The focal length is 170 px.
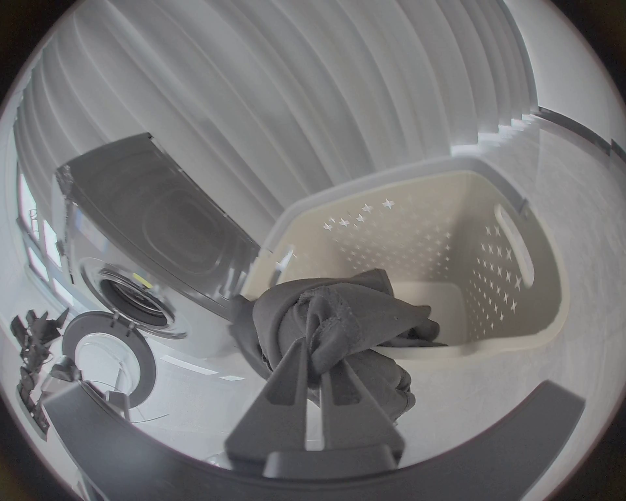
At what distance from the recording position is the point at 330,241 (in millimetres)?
411

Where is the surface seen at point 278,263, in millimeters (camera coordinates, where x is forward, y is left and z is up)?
(326, 67, -25)

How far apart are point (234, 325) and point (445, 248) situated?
0.416 m

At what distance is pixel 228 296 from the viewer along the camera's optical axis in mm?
472

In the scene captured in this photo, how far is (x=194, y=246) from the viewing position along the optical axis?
0.438 metres

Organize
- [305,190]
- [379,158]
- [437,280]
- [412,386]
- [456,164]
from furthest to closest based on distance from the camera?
[305,190]
[379,158]
[437,280]
[412,386]
[456,164]

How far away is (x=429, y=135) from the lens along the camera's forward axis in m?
0.580

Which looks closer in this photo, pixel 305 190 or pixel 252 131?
pixel 252 131

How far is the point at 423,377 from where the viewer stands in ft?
0.953

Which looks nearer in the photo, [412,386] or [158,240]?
[412,386]

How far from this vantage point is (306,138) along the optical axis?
21.16 inches

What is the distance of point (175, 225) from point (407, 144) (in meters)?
0.900

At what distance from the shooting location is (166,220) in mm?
375

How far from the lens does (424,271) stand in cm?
39.3

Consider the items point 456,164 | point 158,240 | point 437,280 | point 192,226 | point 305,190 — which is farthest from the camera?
point 305,190

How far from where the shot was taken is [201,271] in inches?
16.68

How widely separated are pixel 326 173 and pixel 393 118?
35.9 cm

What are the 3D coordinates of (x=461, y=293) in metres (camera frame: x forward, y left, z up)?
(0.342, -0.382, -0.110)

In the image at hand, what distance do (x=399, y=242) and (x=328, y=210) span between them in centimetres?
17.4

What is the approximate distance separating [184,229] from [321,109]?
2.028ft

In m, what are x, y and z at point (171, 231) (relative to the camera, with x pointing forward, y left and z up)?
(0.382, 0.390, 0.052)

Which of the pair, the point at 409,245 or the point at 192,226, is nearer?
the point at 409,245

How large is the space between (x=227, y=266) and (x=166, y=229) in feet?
0.738
